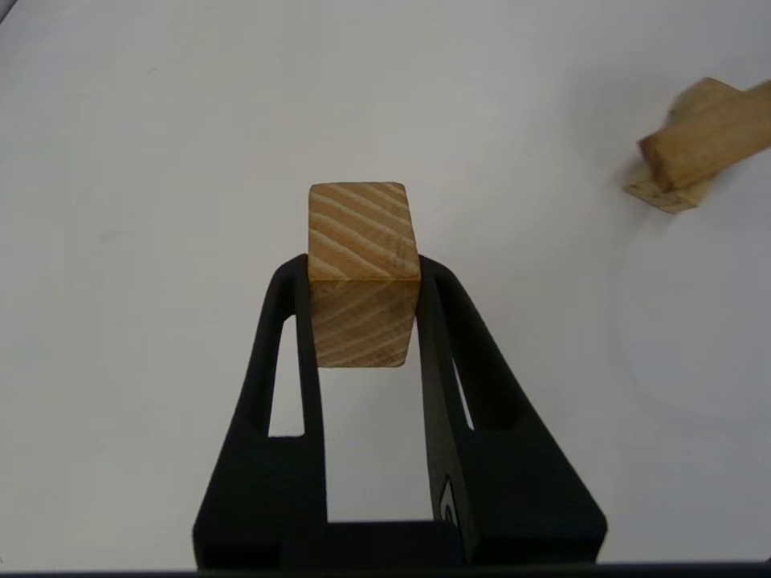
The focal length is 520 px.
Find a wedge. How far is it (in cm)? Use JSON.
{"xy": [358, 242], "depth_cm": 12.3}
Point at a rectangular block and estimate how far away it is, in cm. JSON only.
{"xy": [719, 132], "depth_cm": 24.3}
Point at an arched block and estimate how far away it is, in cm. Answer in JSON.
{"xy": [666, 195], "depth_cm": 26.8}
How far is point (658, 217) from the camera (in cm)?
29.2
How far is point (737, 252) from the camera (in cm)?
28.6
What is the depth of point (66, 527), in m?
0.347
